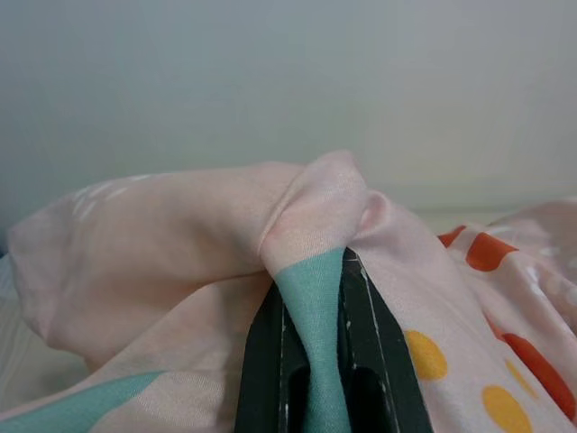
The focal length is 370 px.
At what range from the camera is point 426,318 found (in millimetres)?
95

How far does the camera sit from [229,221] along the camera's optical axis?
0.323 feet

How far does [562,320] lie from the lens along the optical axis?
0.213m

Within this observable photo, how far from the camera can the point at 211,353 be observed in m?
0.098

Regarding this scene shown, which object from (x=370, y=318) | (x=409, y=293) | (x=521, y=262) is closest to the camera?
(x=370, y=318)

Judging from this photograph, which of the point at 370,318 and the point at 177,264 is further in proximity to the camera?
the point at 177,264

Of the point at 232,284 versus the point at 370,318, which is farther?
the point at 232,284

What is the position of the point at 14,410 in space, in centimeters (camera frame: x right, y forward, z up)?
(-7.3, 9.6, -5.1)

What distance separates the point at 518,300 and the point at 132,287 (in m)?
0.227

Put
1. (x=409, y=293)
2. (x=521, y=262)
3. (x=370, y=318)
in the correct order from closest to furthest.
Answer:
(x=370, y=318), (x=409, y=293), (x=521, y=262)

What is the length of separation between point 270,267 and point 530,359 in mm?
198

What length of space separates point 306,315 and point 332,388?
14 millimetres

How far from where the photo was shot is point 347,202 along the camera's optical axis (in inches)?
4.01

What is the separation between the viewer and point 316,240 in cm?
8.5

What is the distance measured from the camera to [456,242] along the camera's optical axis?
0.973ft

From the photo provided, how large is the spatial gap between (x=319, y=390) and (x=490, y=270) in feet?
0.777

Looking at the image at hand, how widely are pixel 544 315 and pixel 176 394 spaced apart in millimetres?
223

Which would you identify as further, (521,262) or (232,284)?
(521,262)

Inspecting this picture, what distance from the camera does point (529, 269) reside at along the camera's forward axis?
0.244 meters

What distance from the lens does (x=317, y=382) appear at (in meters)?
0.067

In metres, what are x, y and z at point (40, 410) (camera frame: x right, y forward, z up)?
(-0.063, 0.092, -0.049)

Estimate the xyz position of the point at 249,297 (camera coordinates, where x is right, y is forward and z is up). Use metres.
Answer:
(-0.012, 0.102, -0.023)

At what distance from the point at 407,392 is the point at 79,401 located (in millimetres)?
80
